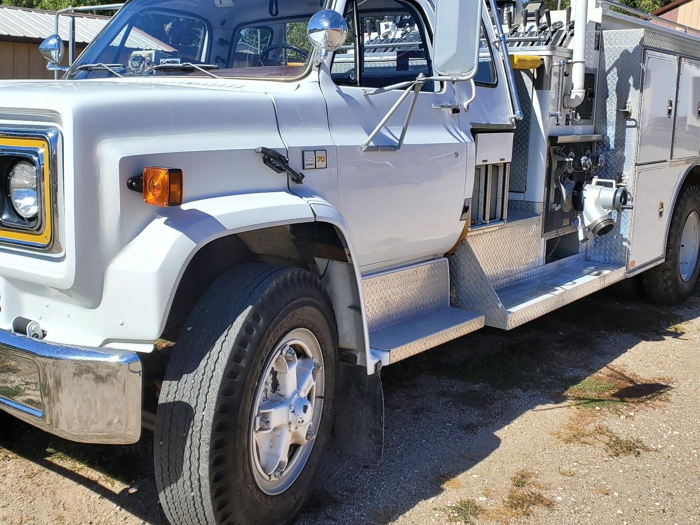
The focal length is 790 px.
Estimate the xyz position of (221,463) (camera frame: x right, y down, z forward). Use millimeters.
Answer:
(-437, 681, 2677)

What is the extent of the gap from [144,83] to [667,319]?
16.5 ft

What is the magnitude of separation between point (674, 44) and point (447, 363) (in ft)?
10.4

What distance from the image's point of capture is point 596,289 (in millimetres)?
5403

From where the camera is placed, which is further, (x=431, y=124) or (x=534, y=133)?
(x=534, y=133)

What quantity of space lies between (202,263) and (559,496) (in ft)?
6.23

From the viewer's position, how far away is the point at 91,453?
374 cm

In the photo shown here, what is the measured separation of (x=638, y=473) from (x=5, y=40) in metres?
11.1

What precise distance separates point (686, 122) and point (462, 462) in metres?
4.08

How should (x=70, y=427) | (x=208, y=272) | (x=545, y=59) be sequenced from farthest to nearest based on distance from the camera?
(x=545, y=59) > (x=208, y=272) > (x=70, y=427)

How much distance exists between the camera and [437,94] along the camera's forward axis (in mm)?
4013

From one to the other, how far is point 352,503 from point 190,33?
234cm

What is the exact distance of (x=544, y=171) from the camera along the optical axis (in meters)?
5.24

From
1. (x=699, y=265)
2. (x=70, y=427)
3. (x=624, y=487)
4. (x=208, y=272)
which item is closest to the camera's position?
(x=70, y=427)

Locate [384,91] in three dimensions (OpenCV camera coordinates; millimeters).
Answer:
(157, -794, 3647)

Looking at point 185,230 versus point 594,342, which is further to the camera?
point 594,342

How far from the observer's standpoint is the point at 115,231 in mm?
2449

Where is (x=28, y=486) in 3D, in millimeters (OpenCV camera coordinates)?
(-1403, 978, 3403)

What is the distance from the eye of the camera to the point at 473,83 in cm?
434

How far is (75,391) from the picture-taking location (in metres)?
2.39

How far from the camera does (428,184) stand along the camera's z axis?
12.8 feet

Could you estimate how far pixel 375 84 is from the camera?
3723mm

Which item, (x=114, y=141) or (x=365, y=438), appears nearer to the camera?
(x=114, y=141)
